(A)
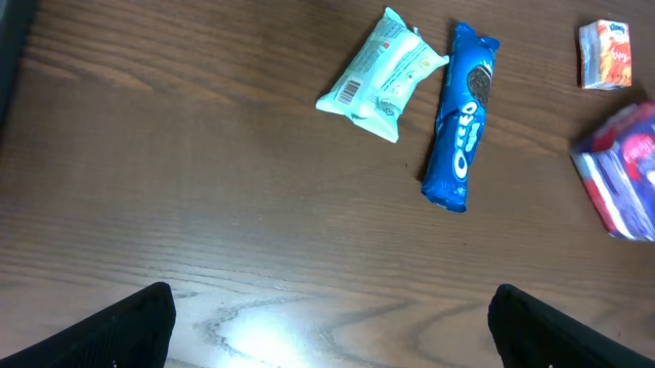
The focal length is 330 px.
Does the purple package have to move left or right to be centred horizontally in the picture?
left
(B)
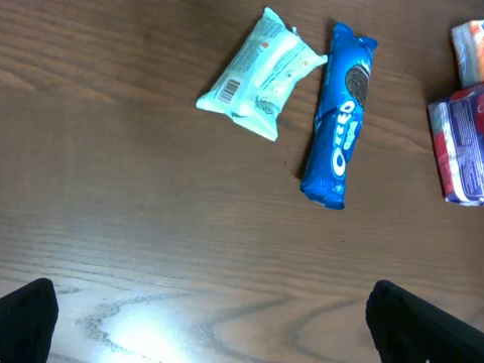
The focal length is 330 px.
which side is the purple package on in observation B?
right
